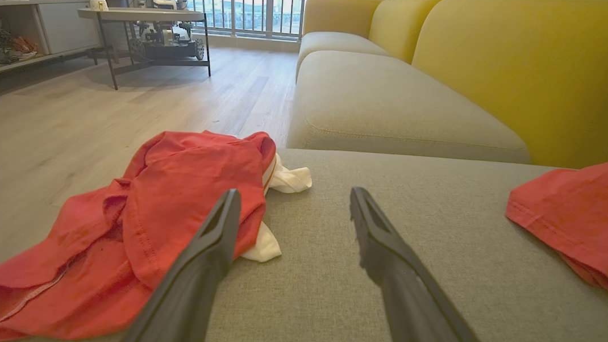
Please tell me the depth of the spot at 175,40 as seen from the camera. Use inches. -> 89.8 inches
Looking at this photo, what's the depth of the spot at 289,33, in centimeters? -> 313.6 centimeters
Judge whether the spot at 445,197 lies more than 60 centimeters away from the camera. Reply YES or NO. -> NO
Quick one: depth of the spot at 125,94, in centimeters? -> 156.3 centimeters
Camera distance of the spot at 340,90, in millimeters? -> 782 millimeters
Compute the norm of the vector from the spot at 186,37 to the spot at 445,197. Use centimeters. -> 259.1 centimeters
